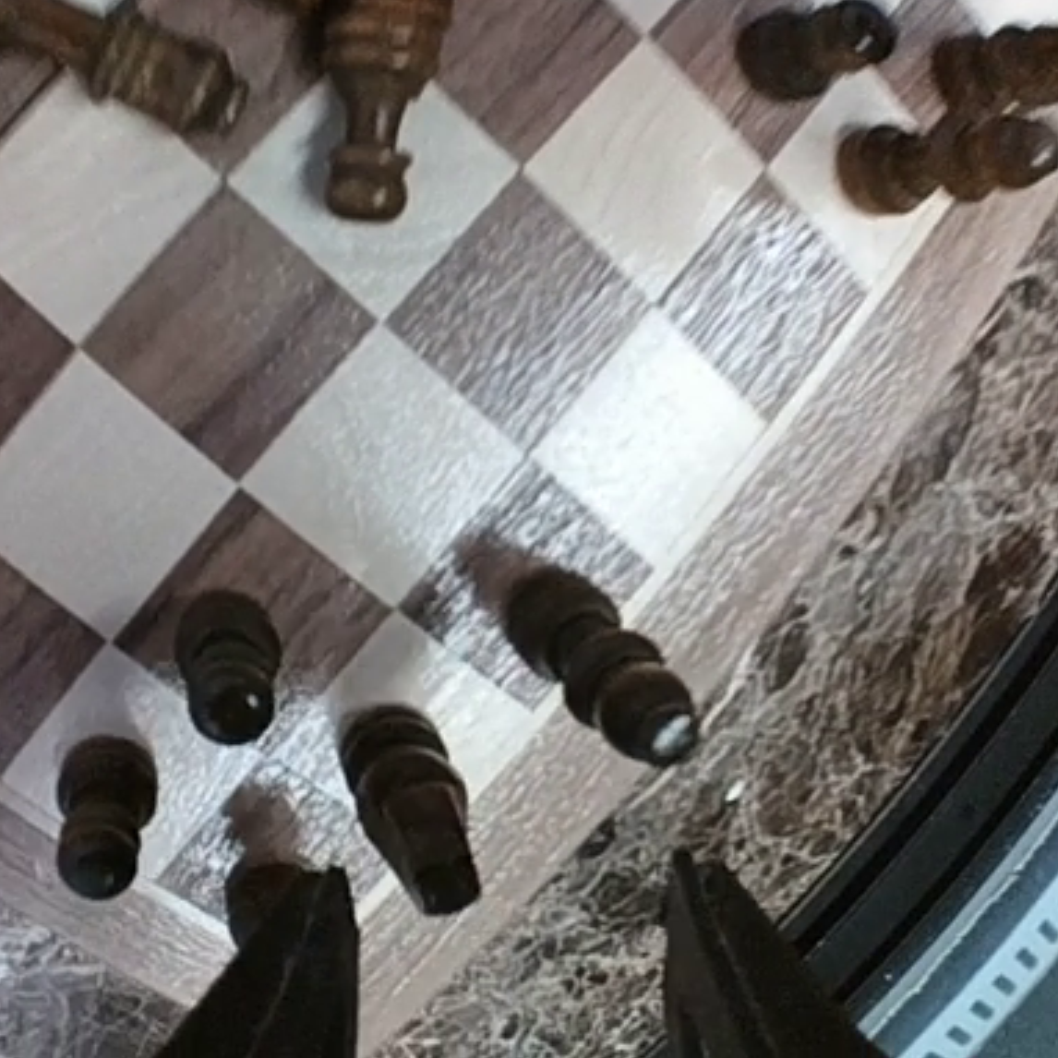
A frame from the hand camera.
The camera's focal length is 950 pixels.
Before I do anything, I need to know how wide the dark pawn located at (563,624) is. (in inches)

0.5 in

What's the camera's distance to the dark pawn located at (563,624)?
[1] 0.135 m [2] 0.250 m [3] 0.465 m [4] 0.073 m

1

